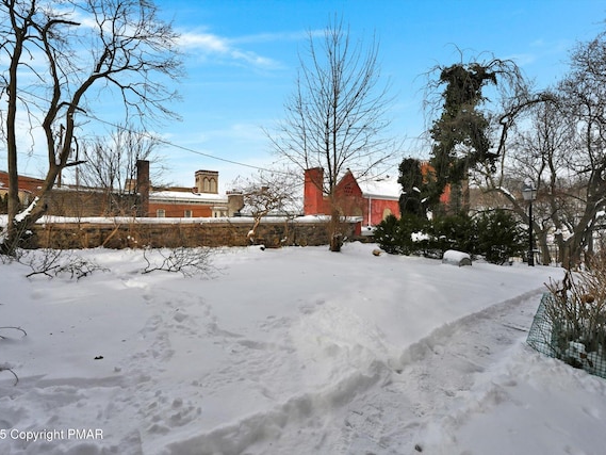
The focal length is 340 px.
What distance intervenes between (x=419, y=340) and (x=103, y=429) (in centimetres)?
300

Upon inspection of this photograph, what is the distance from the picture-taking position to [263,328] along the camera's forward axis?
3.83 meters

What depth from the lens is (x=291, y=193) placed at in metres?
12.7

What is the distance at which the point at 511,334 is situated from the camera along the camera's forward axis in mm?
4445

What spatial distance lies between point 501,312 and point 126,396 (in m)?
5.44

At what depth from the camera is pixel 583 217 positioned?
1434cm

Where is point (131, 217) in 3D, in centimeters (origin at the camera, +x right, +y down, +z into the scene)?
(-527, -30, 1056)

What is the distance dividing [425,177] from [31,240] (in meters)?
16.8

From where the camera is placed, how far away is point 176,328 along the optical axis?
3672 mm

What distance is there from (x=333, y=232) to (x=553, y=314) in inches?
337

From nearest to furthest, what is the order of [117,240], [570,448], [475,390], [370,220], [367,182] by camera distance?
[570,448], [475,390], [117,240], [367,182], [370,220]

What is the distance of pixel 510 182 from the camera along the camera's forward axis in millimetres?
18819

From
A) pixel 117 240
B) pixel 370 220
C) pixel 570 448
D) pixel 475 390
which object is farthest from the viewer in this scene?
pixel 370 220

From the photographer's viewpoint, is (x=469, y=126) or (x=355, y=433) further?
(x=469, y=126)

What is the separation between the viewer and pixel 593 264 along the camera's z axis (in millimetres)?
3926

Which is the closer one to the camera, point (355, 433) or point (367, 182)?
point (355, 433)

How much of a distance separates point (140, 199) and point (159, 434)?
20928 mm

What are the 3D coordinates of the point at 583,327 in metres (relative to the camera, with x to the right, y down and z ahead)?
(2.81, 1.00, 3.37)

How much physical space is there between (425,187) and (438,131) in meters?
4.66

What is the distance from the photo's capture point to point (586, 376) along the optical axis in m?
3.06

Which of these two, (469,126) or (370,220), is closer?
(469,126)

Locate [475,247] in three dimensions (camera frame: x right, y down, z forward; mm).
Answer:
(5632, 658, 11029)

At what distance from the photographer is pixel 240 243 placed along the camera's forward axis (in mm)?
12221
